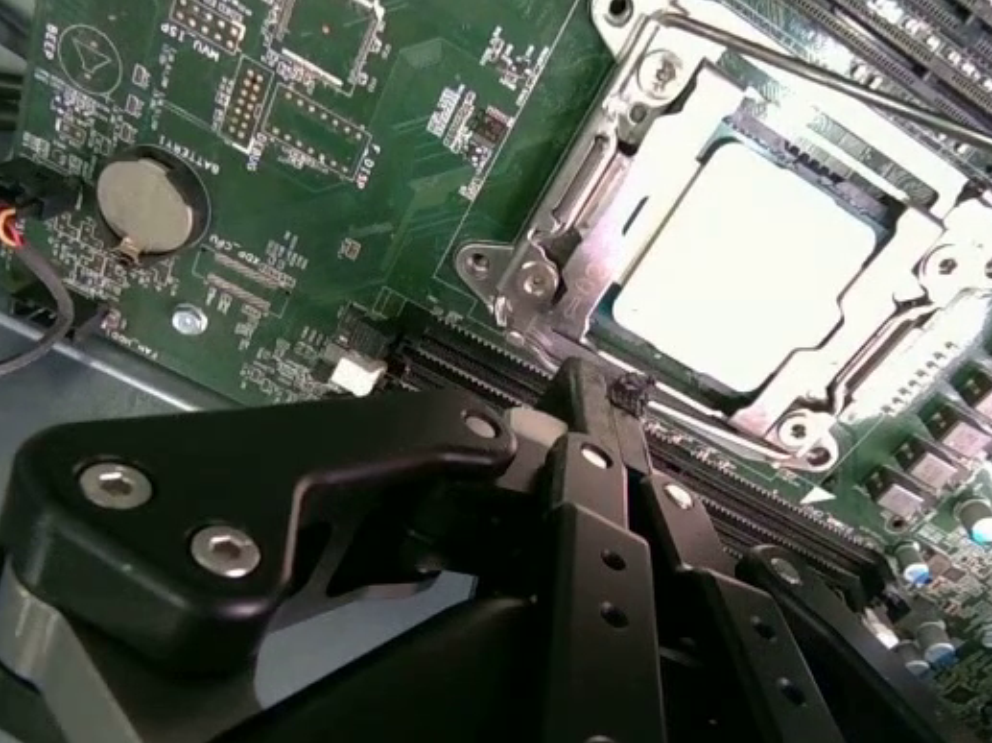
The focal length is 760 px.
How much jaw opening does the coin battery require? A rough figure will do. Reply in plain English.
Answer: Close to 1 inch.
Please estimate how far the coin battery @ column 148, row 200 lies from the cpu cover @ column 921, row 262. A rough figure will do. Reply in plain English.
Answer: roughly 6 inches
